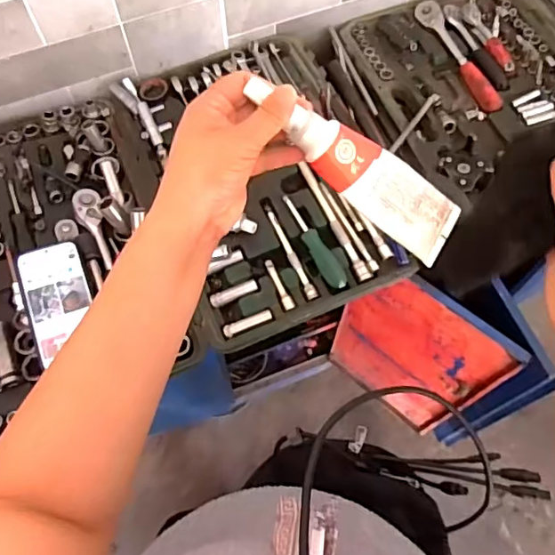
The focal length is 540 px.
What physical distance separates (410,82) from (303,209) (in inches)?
11.72

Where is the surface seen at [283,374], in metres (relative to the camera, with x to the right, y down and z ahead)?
(0.009, 0.225, 1.335)

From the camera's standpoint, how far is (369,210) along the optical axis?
0.396 m

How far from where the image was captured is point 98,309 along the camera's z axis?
0.336m

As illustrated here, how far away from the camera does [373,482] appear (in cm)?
57.5

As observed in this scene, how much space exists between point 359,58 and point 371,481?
0.634 metres

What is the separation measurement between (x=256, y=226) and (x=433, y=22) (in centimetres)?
50.9

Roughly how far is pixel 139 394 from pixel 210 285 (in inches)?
14.55

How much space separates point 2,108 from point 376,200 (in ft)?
2.150

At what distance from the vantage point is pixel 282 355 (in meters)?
1.333

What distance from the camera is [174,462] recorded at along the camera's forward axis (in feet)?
4.563

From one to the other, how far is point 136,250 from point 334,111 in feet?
1.820

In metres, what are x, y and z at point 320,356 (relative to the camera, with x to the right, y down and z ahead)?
(0.101, 0.183, 1.348)

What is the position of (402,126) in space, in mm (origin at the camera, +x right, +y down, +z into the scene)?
(186, -231, 798)

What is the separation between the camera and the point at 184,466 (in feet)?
4.575

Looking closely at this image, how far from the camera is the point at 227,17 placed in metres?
0.799

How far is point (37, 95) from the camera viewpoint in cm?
78.6

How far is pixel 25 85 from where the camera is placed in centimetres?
76.8
